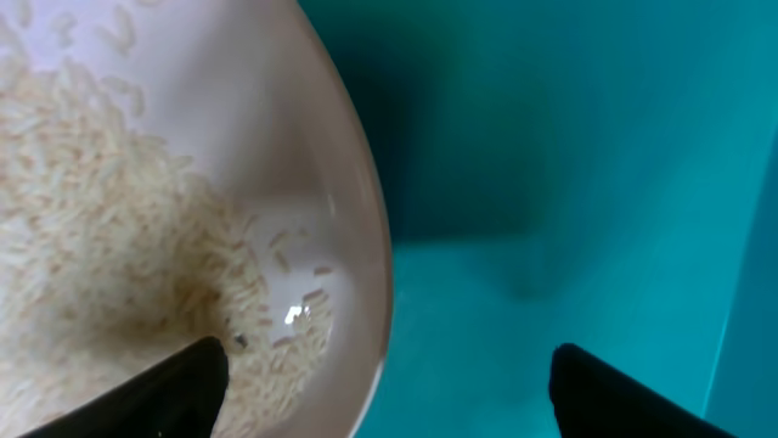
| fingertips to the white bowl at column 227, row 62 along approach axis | 2 cm |
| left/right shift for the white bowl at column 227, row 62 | 3 cm left |
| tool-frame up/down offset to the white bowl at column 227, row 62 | 7 cm up |
